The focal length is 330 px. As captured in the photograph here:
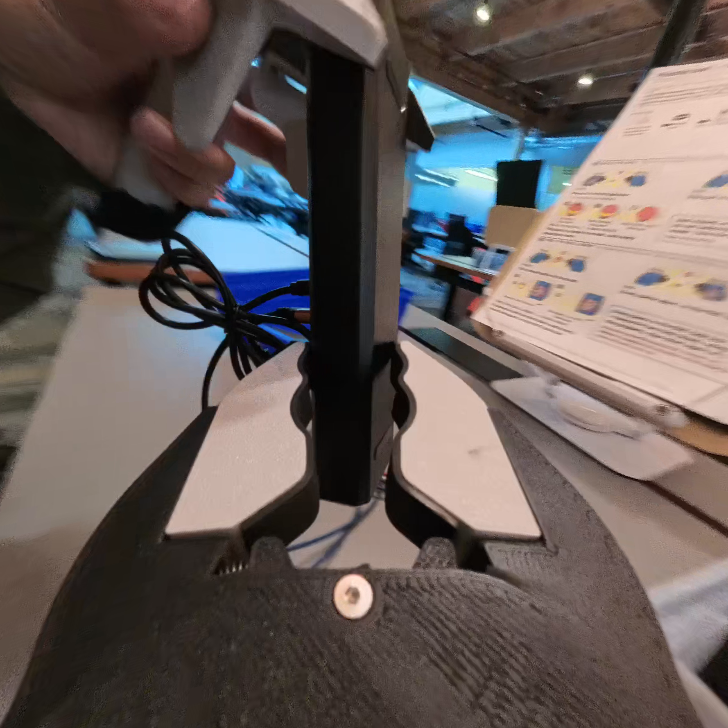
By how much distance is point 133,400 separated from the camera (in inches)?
14.13

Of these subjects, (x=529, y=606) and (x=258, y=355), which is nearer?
(x=529, y=606)

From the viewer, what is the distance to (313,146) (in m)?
0.102

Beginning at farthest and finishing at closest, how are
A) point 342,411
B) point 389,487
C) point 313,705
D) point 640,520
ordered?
point 640,520 > point 342,411 > point 389,487 > point 313,705

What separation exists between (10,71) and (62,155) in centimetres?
3.4

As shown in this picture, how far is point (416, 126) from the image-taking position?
0.463 feet

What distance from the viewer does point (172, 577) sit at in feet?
0.178

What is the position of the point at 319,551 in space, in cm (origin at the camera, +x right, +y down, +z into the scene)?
(-3.5, 14.0, 24.4)

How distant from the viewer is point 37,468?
26.1cm

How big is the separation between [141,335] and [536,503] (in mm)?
585

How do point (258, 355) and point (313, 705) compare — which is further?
point (258, 355)

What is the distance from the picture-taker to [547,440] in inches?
17.34

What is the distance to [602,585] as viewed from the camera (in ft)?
0.185

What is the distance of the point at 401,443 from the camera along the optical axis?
8.2 centimetres

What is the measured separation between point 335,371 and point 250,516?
6.1 centimetres

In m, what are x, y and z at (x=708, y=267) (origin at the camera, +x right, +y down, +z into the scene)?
(0.354, -0.099, 0.356)

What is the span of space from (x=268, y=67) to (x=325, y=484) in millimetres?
186

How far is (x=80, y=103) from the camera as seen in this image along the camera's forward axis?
13.1 centimetres

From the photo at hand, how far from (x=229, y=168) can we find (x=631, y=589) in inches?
7.75

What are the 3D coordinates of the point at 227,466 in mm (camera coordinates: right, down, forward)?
(-31, 23, 74)

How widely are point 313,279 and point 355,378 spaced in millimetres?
37

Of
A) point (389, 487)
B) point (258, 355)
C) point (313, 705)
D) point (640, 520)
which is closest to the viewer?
point (313, 705)

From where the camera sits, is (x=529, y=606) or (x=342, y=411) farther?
(x=342, y=411)
